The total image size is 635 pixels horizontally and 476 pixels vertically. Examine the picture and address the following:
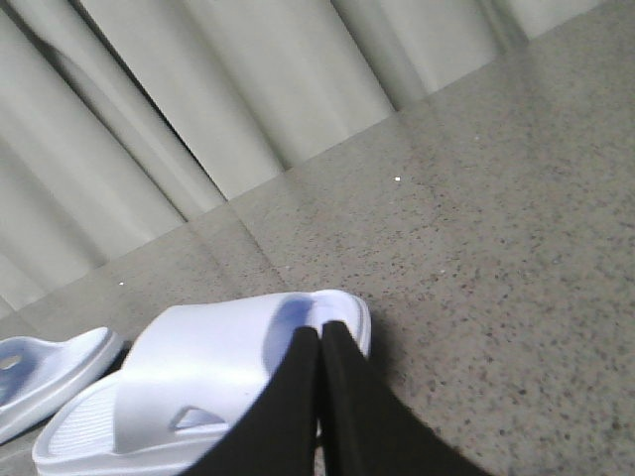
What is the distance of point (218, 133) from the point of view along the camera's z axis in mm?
645

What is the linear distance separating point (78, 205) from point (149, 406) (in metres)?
0.572

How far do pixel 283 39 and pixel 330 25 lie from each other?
0.196 feet

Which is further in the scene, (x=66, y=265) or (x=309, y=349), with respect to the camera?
(x=66, y=265)

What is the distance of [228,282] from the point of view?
443 mm

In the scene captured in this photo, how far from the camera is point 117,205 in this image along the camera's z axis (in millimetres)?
708

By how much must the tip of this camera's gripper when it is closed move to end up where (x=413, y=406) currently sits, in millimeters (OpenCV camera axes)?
(39, 46, 95)

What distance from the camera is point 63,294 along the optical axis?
0.749 meters

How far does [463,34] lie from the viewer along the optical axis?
0.567 meters

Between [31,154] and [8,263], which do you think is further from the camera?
[8,263]

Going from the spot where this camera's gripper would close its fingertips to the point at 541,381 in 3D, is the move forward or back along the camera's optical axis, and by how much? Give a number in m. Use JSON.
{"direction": "forward", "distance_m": 0.072}

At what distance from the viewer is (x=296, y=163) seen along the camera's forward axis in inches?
26.24

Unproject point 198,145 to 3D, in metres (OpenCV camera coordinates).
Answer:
(-0.165, -0.111, 0.654)

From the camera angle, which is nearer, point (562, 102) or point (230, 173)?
point (562, 102)

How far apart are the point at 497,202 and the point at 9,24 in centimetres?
62.8

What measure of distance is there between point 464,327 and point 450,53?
0.434 metres

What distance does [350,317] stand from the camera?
0.795 feet

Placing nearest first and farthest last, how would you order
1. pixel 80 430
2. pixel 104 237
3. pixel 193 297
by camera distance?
pixel 80 430, pixel 193 297, pixel 104 237

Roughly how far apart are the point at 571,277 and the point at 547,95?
236 mm

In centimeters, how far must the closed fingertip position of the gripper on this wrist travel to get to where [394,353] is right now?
13.7

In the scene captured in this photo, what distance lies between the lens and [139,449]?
9.70 inches

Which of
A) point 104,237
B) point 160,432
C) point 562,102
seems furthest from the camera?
point 104,237

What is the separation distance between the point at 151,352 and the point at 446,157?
0.281 m

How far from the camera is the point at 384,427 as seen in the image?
71 millimetres

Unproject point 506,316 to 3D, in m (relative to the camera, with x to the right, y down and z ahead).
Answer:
(0.085, 0.041, 0.226)

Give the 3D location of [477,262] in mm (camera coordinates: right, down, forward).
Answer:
(87, 19, 271)

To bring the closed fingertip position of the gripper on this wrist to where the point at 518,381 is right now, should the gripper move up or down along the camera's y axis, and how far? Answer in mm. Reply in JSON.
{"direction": "down", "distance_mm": 29}
